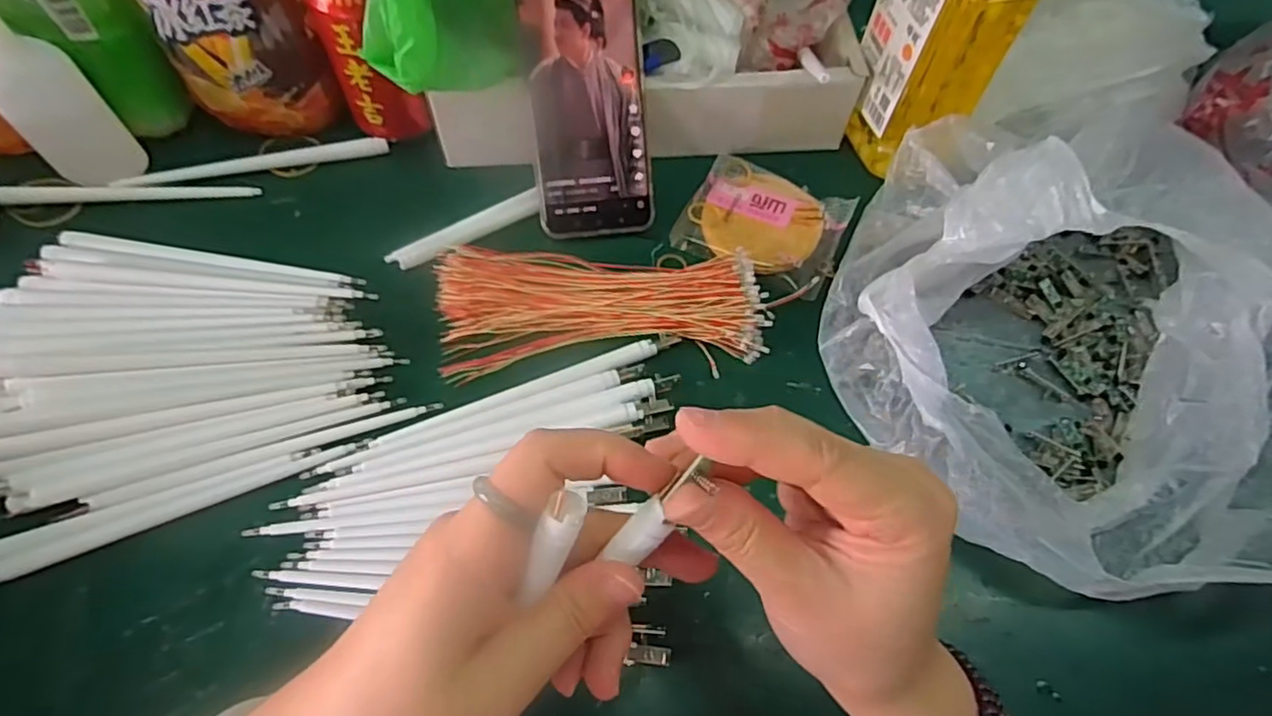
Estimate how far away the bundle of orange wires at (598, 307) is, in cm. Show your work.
Opposite edges: (437, 313), (759, 292)
Actual size ≈ 20.7 cm
Apparent size = sqrt((759 - 437)^2 + (313 - 292)^2) = 323 px
Focal length ≈ 650 px
Distance from the camera = focal length * actual size / apparent size = 650 * 20.7 / 323 = 41.7 cm
